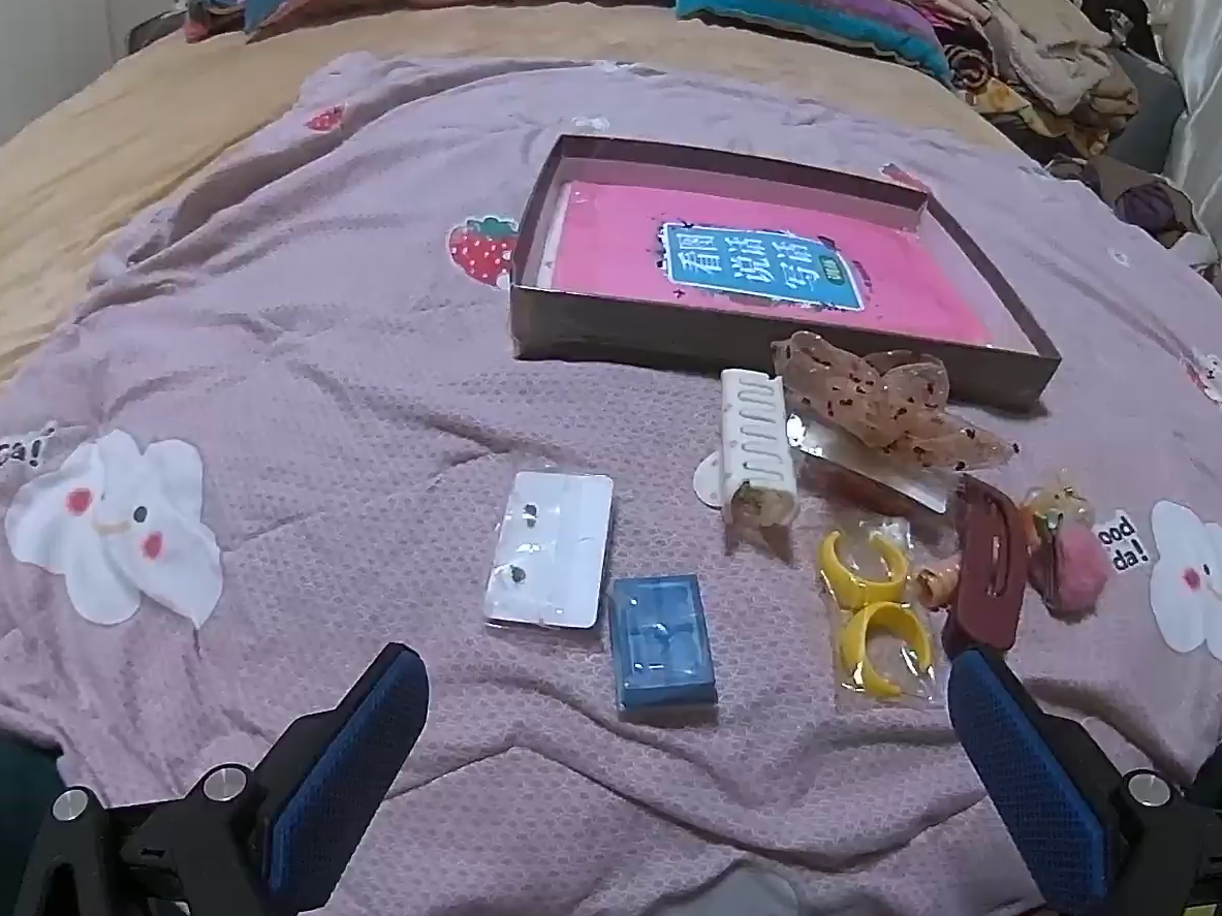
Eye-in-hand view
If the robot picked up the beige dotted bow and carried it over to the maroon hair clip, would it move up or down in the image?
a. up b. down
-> b
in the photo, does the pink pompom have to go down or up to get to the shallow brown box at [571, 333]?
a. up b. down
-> a
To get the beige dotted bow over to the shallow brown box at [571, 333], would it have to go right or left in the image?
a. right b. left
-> b
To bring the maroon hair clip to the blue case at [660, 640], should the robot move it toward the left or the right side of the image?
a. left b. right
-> a
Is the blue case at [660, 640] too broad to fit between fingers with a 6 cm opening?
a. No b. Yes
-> a
